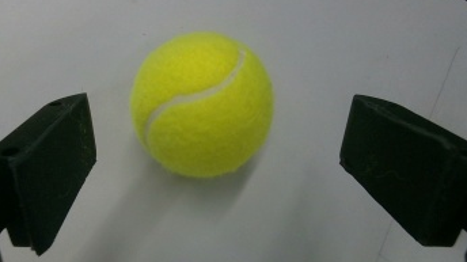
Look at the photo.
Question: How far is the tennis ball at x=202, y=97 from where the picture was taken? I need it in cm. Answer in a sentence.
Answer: The range from the camera to the tennis ball at x=202, y=97 is 11.1 cm.

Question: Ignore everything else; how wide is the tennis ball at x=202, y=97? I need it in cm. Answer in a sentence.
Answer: The breadth of the tennis ball at x=202, y=97 is about 6.1 cm.

